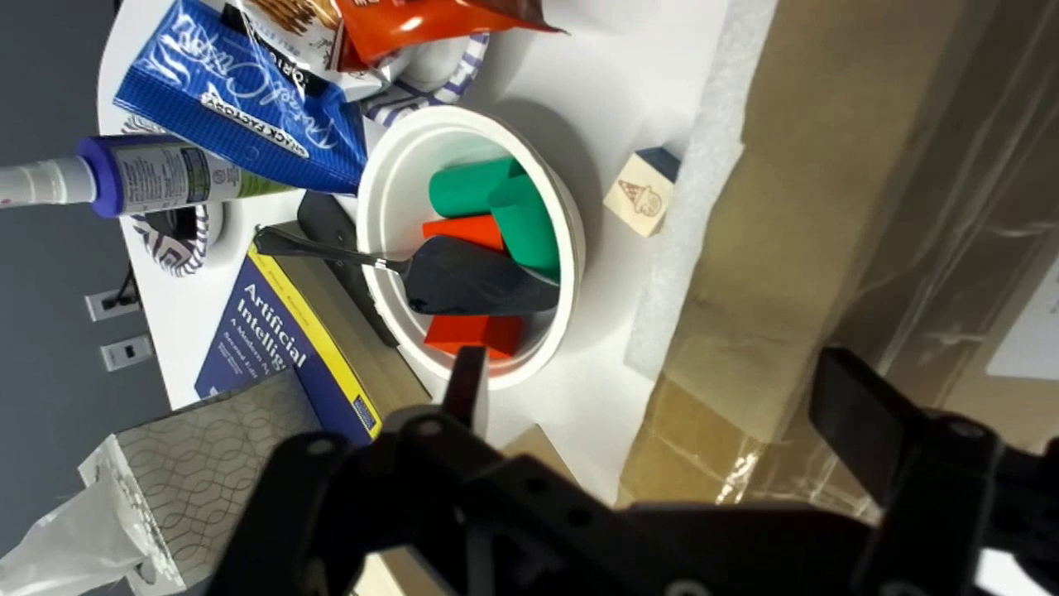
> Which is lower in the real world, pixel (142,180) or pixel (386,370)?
Pixel (386,370)
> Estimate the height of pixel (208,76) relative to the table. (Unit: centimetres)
~10.3 centimetres
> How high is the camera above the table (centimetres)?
~29.6 centimetres
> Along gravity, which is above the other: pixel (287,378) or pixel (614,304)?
Pixel (287,378)
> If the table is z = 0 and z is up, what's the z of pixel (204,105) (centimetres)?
~10.5 centimetres
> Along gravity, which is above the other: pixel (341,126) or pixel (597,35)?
Pixel (341,126)
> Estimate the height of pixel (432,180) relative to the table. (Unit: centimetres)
~3.6 centimetres
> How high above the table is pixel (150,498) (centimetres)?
~17.0 centimetres
